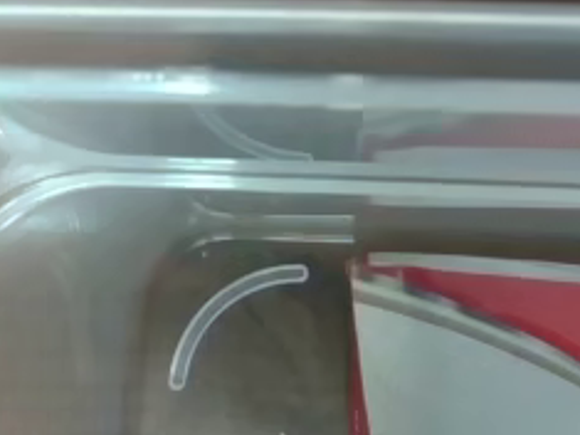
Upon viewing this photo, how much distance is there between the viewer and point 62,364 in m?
0.142

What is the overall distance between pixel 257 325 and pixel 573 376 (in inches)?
2.20

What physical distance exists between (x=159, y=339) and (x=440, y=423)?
56 millimetres

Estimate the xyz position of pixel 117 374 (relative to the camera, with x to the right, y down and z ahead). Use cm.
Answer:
(-3.1, 2.8, 14.2)

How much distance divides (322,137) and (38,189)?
0.051 meters

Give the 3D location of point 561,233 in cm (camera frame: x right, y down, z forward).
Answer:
(4.5, 0.3, 13.2)

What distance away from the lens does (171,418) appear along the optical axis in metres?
0.141

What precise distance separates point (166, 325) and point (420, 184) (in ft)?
0.166

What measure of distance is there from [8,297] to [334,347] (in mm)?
59

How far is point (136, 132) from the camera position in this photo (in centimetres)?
14.1

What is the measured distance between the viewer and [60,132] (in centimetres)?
14.2

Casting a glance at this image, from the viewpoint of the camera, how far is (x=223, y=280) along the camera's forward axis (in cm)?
14.1

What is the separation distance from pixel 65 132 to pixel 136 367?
0.142 ft

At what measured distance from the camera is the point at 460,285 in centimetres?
10.8

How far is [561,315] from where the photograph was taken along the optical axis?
4.17 inches

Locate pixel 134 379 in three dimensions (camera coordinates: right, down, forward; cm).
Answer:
(-2.8, 2.9, 14.2)

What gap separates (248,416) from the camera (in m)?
0.140

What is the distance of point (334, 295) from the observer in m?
0.138
